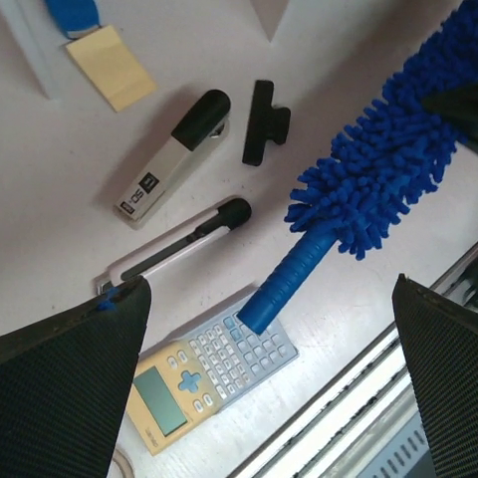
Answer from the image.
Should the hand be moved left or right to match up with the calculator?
Easy: left.

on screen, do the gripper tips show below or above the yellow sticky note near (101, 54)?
In the frame, the gripper tips are below the yellow sticky note near (101, 54).

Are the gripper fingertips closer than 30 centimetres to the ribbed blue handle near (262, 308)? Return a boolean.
True

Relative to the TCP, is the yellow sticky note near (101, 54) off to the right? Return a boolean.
False

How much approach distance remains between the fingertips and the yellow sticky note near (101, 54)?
30.6 centimetres or so.

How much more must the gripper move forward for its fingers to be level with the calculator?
About 5.1 centimetres.

